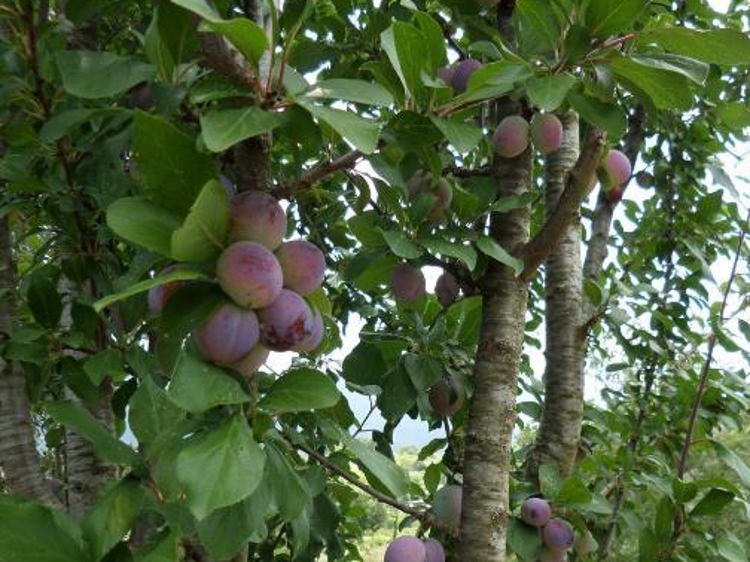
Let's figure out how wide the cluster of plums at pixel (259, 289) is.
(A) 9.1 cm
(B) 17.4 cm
(A) 9.1 cm
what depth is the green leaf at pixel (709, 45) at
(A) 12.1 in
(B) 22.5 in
(B) 22.5 in
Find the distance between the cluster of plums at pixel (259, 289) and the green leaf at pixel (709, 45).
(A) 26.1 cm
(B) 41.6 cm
(A) 26.1 cm
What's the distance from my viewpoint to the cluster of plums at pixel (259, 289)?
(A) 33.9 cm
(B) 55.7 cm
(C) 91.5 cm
(B) 55.7 cm
